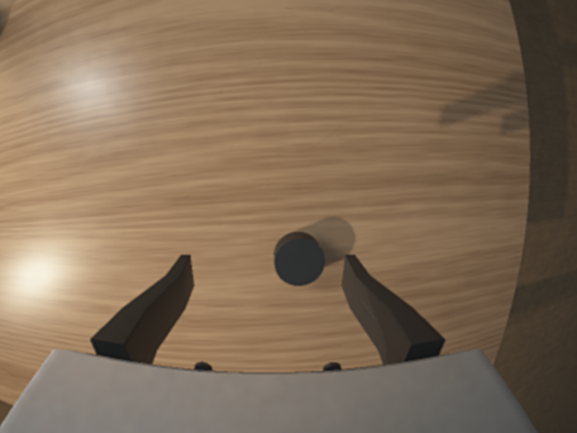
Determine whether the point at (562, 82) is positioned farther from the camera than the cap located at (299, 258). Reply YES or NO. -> YES
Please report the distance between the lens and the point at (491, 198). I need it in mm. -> 301 mm
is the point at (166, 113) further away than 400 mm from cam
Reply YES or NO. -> NO
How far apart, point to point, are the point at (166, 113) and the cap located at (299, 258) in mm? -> 184 mm
